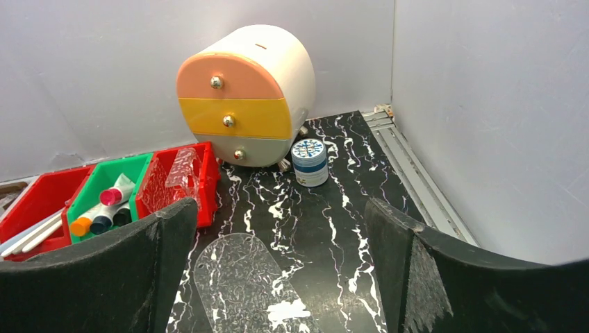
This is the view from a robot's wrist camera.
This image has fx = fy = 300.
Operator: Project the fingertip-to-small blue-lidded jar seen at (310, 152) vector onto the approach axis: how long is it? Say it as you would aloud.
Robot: Two hundred ninety millimetres.
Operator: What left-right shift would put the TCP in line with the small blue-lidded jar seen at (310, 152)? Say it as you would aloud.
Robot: Right by thirty-nine millimetres.
